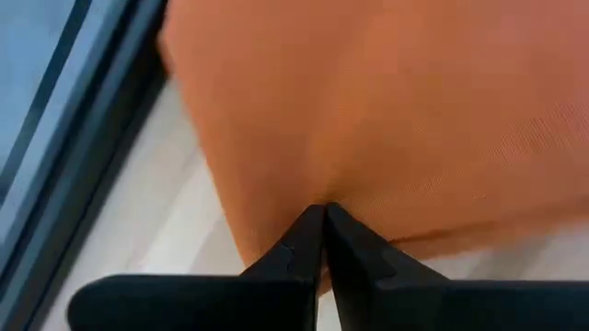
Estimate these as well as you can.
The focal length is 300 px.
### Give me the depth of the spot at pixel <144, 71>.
about 0.127 meters

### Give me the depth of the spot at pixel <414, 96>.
about 0.100 meters

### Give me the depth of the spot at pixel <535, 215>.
about 0.093 meters

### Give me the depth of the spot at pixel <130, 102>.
about 0.129 meters

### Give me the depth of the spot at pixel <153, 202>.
about 0.133 meters

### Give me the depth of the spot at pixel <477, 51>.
about 0.094 meters

